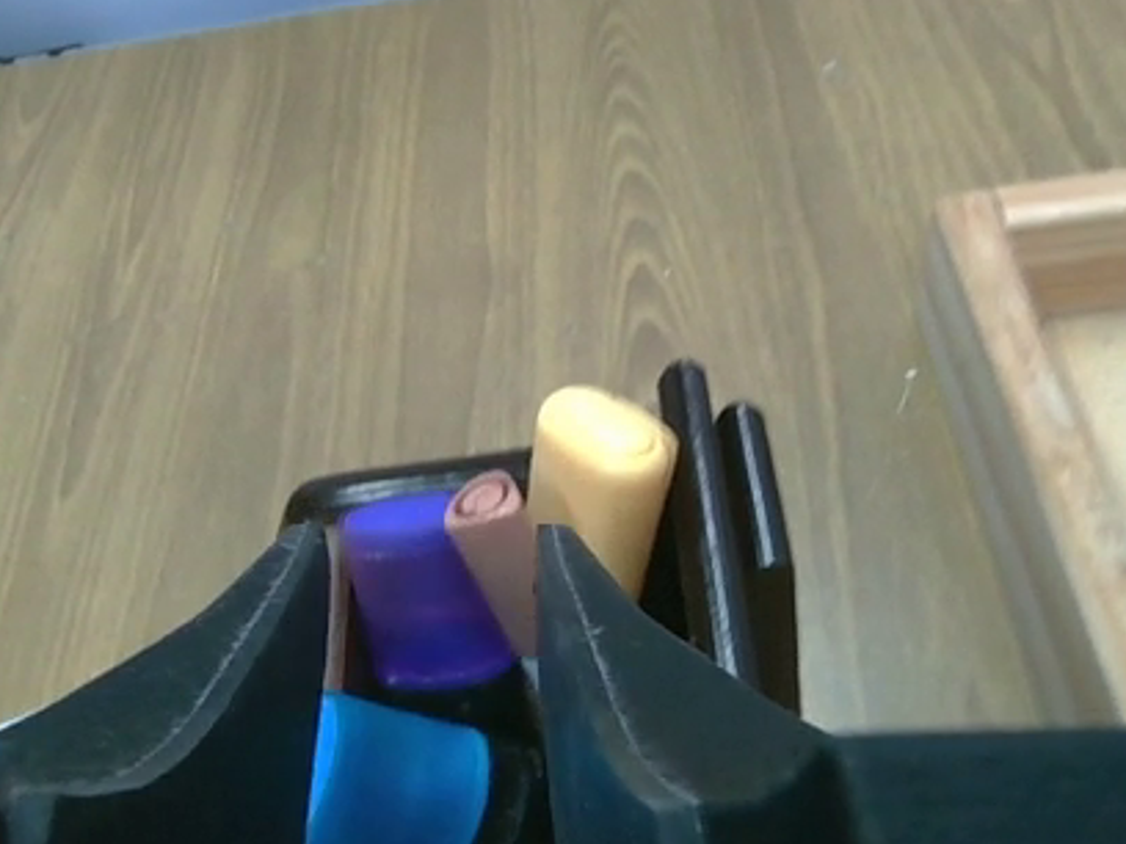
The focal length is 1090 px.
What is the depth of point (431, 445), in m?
0.371
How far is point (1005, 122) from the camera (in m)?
0.402
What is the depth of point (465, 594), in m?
0.189
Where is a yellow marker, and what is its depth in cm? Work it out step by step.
Position in the image: (605, 456)
Endpoints: (532, 469), (662, 505)
Size in the image = sqrt((662 - 532)**2 + (505 - 469)**2) = 135 px
Actual size ~ 2.2 cm
Depth = focal length * actual size / size in the image = 1090 * 2.2 / 135 = 17.8 cm
